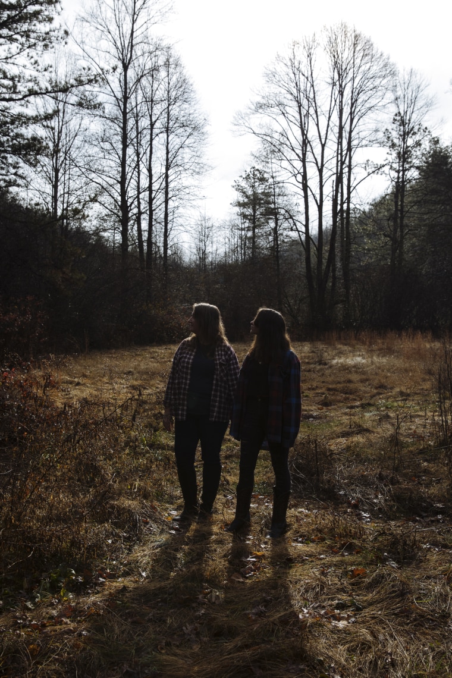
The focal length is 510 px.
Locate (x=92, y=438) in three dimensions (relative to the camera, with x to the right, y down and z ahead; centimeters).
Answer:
(-172, 128, 654)

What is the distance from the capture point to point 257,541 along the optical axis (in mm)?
4379

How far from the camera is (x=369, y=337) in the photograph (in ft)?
70.1

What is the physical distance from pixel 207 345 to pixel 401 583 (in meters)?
2.51

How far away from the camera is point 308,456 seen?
6270 mm

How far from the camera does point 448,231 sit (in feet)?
84.5

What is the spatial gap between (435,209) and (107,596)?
27279 millimetres

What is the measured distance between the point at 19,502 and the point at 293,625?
94.9 inches

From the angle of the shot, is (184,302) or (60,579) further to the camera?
(184,302)

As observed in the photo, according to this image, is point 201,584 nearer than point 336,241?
Yes

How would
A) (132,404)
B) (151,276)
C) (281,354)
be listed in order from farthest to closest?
(151,276) → (132,404) → (281,354)

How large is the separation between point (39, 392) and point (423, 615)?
7346 millimetres

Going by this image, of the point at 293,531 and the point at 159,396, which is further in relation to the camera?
the point at 159,396

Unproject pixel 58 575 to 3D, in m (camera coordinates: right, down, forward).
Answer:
(-1.19, 1.68, 3.60)

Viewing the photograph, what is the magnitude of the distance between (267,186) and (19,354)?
827 inches

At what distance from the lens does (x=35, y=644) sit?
9.15 feet

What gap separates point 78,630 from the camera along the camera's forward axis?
2.99 metres

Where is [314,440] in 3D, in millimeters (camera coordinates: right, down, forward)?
(1165, 1345, 6699)

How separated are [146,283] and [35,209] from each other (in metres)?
8.88

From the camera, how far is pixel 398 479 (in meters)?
5.63

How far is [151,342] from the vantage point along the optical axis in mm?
22812

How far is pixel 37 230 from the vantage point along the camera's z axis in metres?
13.8

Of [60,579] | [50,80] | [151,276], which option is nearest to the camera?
[60,579]
